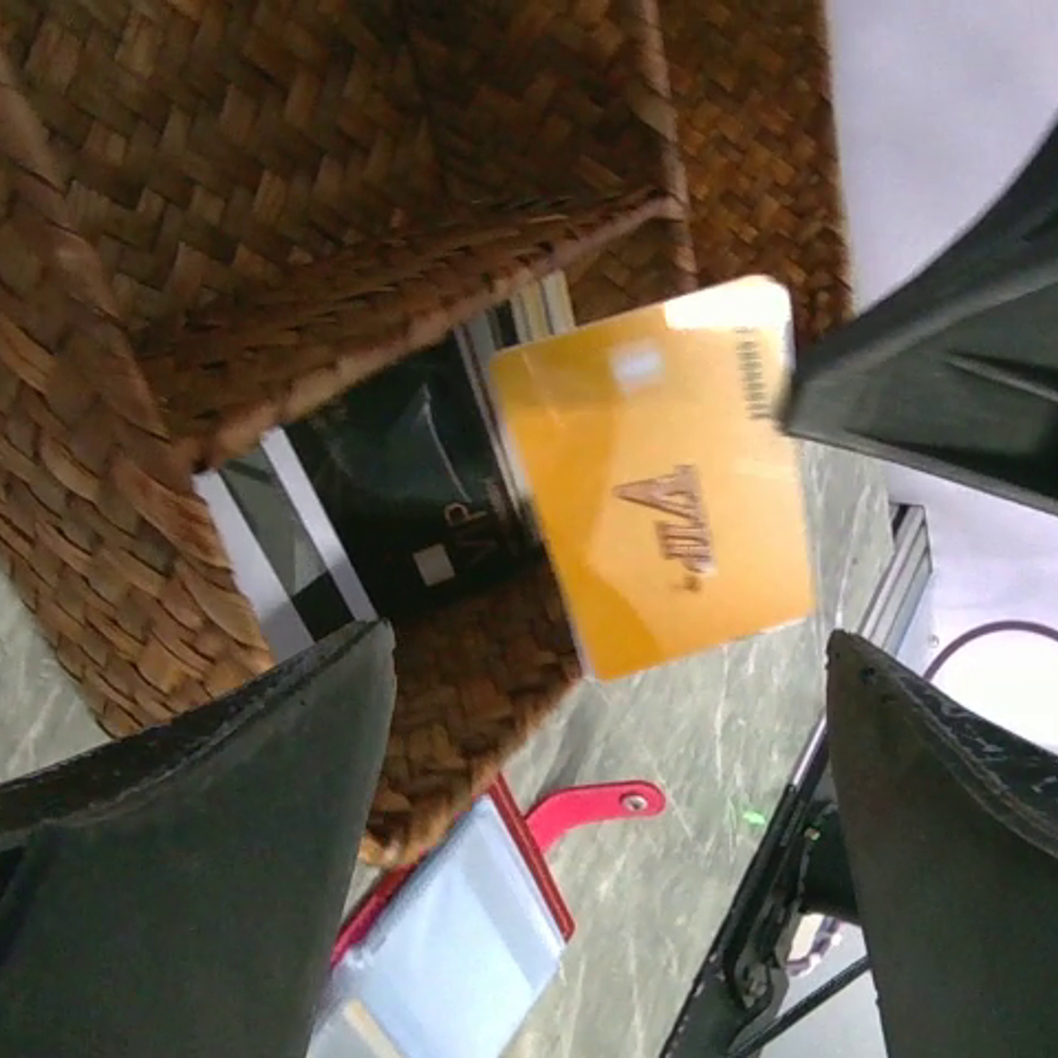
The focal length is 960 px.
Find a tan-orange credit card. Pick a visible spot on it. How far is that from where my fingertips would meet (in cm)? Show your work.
Where the fingertips would meet: pixel (606, 647), depth ≈ 14.9 cm
Tan-orange credit card: pixel (638, 397), depth ≈ 17.9 cm
Forward = object depth - fingertip depth = 17.9 - 14.9 = 3.0 cm
Right of the fingertips ≈ 0.5 cm
Down from the fingertips ≈ -4.3 cm
Distance = √(forward² + right² + down²) = √(3.0² + 0.5² + (-4.3)²) = 5.3 cm
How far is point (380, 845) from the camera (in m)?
0.187
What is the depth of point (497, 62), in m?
0.248
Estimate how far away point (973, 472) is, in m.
0.204
